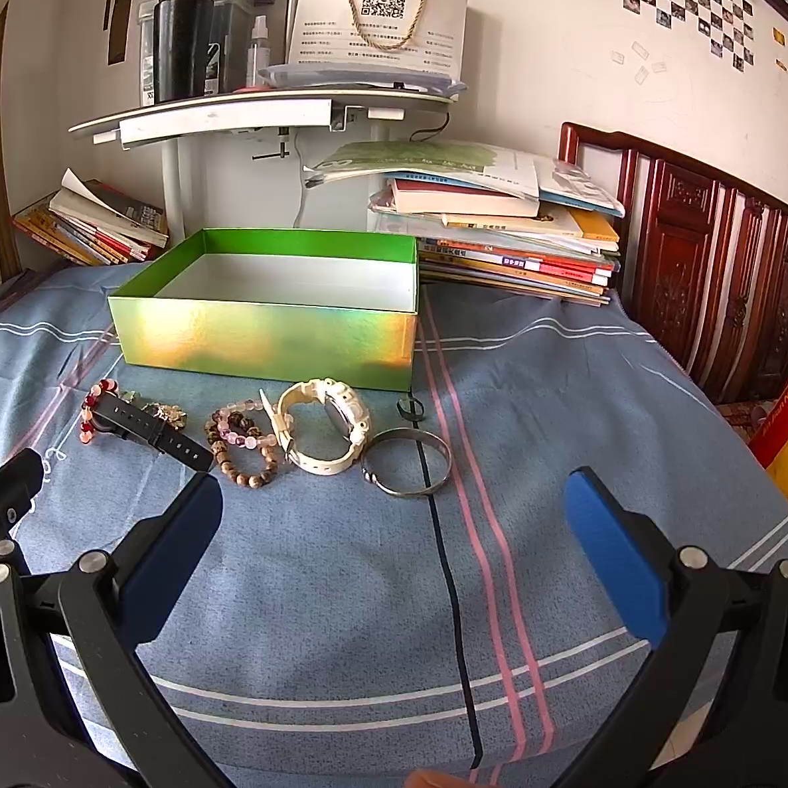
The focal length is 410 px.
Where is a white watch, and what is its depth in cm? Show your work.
Pixel: (347, 411)
Endpoints: (276, 436), (369, 417)
Apparent size = √((369 - 276)² + (436 - 417)²) = 95 px
Physical size ≈ 6.2 cm
Depth = focal length × physical size / apparent size = 410 × 6.2 / 95 = 26.8 cm
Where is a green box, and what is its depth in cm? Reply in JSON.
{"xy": [281, 334], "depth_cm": 30.7}
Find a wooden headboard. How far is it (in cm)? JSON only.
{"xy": [734, 279], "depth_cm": 72.6}
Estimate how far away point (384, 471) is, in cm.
26.3
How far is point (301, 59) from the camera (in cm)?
44.1
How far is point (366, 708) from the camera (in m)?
0.134
